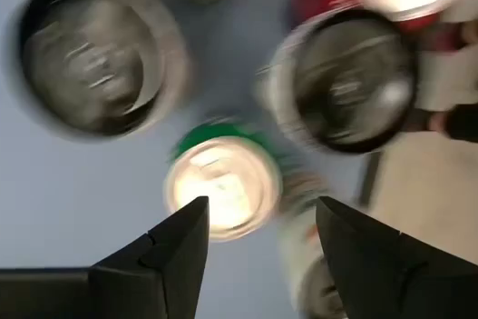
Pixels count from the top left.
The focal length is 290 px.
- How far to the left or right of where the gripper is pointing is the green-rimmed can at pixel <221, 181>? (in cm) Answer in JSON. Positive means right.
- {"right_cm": -1.8}
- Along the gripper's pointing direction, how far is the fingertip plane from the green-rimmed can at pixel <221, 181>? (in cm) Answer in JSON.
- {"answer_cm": 4.7}
